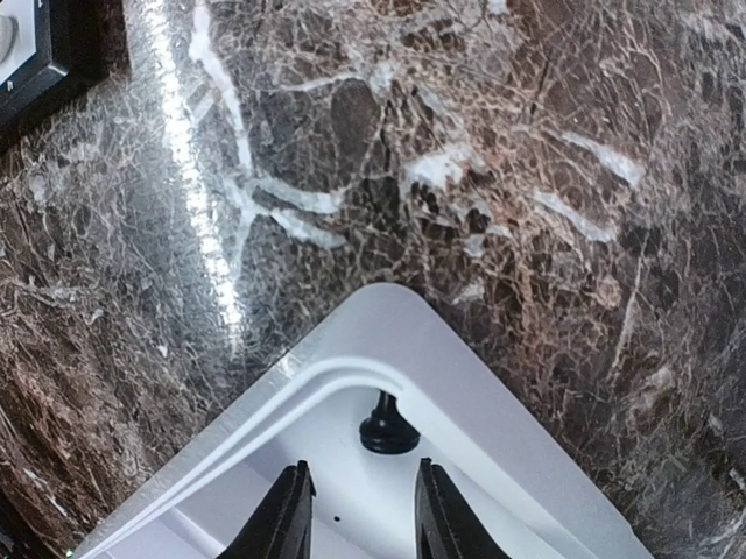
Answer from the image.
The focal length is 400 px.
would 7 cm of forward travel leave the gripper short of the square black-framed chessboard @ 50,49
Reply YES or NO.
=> NO
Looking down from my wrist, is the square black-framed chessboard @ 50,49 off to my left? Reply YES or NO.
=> YES
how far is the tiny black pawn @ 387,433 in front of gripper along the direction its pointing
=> 14 mm
